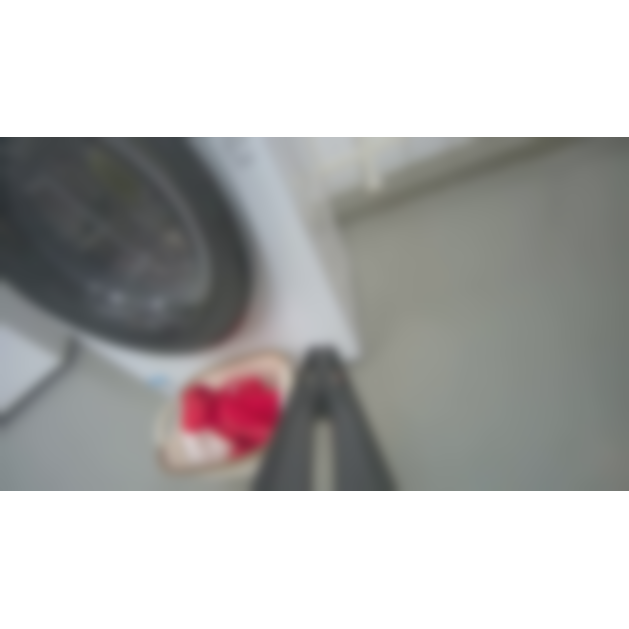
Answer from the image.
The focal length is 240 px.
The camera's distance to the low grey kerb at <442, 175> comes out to 86 cm.
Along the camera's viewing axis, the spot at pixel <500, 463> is 31 cm out.
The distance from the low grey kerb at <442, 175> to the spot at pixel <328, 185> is 43 cm.
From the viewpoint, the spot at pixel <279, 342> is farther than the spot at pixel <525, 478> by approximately 20 cm.
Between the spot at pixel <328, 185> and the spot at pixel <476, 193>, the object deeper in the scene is the spot at pixel <328, 185>.
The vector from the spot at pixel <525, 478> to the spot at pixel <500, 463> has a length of 3 cm.
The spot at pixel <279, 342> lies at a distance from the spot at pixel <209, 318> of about 15 cm.
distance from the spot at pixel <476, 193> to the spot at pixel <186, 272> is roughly 92 cm
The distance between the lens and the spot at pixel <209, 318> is 40 cm.
